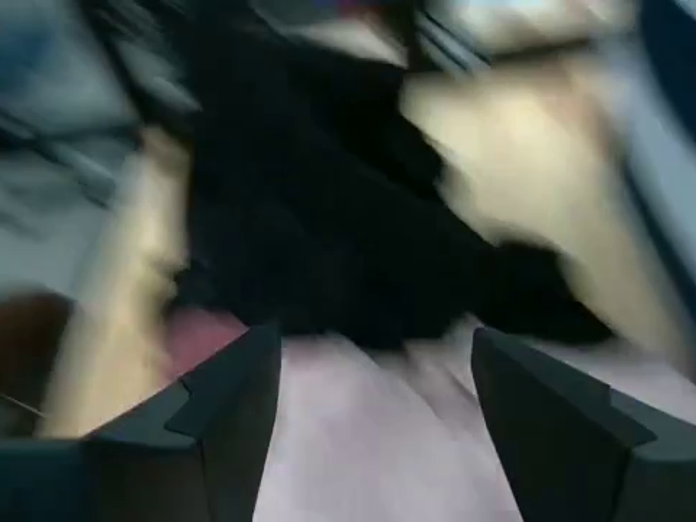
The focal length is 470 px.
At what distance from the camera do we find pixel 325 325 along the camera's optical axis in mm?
348

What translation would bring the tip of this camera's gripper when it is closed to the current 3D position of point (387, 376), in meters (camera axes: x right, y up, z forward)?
(0.019, -0.059, 0.211)

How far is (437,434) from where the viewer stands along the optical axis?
28.4 centimetres

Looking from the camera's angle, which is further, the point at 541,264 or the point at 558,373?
the point at 541,264

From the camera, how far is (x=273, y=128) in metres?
0.388

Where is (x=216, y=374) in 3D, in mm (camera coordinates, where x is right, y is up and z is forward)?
(-21, -19, 76)

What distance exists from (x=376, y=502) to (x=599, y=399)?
0.192m

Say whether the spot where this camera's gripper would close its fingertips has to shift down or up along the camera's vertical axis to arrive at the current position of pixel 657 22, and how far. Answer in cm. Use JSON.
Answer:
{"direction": "up", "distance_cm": 17.1}

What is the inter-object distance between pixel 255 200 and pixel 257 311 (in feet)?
0.334

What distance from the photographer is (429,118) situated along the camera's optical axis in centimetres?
59.0

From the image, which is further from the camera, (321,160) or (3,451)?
(321,160)

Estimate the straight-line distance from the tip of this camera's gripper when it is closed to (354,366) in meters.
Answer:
0.198

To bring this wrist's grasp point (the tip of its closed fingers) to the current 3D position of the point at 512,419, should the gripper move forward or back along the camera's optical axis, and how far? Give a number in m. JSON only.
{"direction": "back", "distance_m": 0.022}

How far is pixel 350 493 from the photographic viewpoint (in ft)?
0.756

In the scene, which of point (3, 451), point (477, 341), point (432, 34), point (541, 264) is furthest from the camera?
point (432, 34)

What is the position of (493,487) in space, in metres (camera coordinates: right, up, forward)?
(0.078, -0.122, 0.252)

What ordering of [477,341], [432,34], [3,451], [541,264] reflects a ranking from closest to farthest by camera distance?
1. [3,451]
2. [477,341]
3. [541,264]
4. [432,34]

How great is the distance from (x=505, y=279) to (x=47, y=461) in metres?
0.360

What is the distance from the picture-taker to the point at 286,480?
9.04 inches

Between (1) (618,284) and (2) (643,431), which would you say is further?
(1) (618,284)

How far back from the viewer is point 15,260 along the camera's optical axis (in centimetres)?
171.7

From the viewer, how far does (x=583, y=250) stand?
422mm

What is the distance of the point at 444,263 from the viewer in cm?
36.8

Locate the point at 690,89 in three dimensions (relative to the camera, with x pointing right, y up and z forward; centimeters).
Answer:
(19.8, 9.9, 27.5)

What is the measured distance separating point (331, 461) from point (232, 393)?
18.9 cm

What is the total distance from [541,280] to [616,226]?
0.119 meters

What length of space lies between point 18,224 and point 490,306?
2.088 meters
